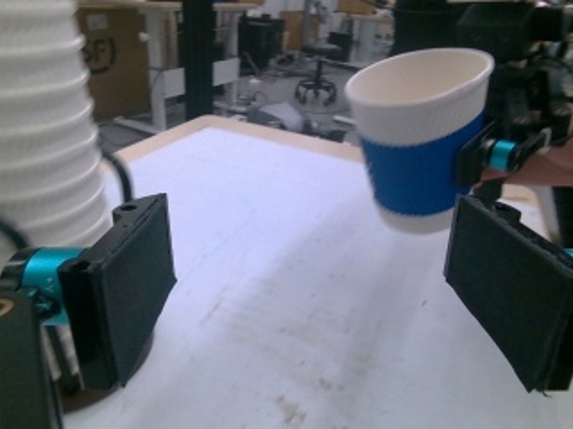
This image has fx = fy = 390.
Operator: Please tell me the depth of the held cup located at <425, 133> as seen from the camera.
1. 200 millimetres
2. 91 millimetres
Robot: 1.
Operator: The point at <115, 90> is it farther from camera than the point at <328, 361>?
1. No
2. Yes
Robot: 2.
Operator: Check: the point at <561, 349> nearer than 97 millimetres to camera?
1. No
2. Yes
Robot: 2.
Operator: Measure how much further back the point at <219, 235> is relative to the point at <147, 254>.
1. 298 millimetres
2. 167 millimetres
3. 93 millimetres
Robot: 1.
Operator: Depth reading at the point at <495, 133>?
1. 222 millimetres
2. 377 millimetres
3. 130 millimetres
Robot: 1.
